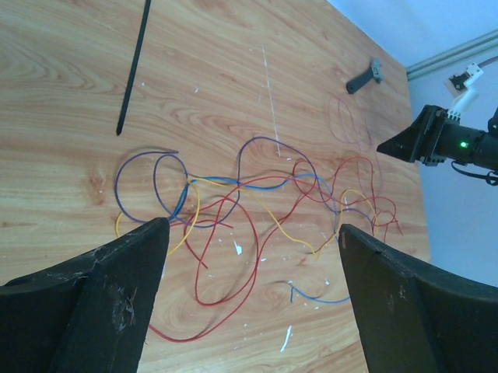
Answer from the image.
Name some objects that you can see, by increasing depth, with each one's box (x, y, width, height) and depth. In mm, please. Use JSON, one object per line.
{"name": "red string", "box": [149, 156, 253, 187], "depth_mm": 472}
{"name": "black plastic part", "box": [345, 68, 29, 26], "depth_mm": 605}

